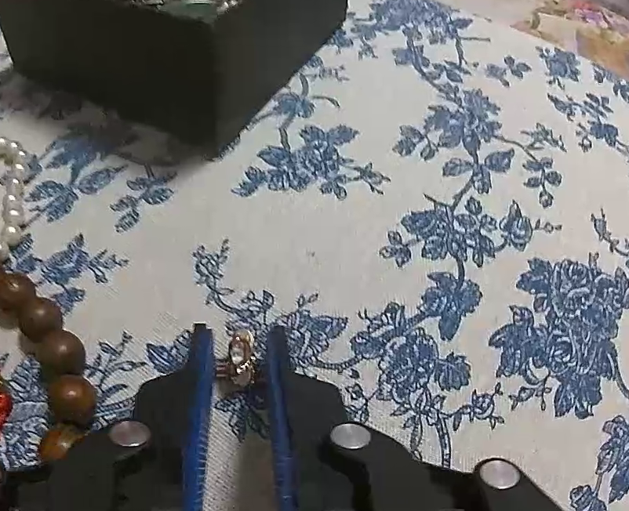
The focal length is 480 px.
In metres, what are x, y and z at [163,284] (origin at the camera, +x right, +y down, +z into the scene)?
(-0.046, 0.009, 0.143)

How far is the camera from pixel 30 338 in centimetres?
12.0

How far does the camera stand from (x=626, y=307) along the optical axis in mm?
155

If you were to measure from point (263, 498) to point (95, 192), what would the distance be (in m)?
0.119

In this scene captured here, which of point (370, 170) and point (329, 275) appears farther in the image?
point (370, 170)

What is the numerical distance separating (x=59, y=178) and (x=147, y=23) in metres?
0.068

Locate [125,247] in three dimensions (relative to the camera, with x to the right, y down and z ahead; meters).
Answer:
(-0.061, -0.002, 0.149)

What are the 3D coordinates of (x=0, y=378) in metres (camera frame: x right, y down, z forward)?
(-0.087, 0.037, 0.113)

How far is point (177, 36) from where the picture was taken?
13.8 centimetres

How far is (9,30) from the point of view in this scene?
173 mm

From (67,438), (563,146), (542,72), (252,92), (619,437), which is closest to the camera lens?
(67,438)

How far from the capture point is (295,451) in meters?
0.082

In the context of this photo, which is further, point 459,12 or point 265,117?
point 459,12

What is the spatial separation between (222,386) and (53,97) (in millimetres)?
158

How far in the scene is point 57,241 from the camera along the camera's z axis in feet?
0.482

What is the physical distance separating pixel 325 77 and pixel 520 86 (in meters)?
0.107

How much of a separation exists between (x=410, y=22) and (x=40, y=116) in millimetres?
207

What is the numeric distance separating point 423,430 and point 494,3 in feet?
3.656

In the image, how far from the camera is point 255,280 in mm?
148

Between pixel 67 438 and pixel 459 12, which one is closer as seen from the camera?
pixel 67 438

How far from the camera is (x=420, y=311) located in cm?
14.6

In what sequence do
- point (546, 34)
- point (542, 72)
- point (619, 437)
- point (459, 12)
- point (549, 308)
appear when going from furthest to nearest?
point (546, 34) > point (459, 12) > point (542, 72) > point (549, 308) > point (619, 437)

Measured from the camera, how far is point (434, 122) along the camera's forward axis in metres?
0.201
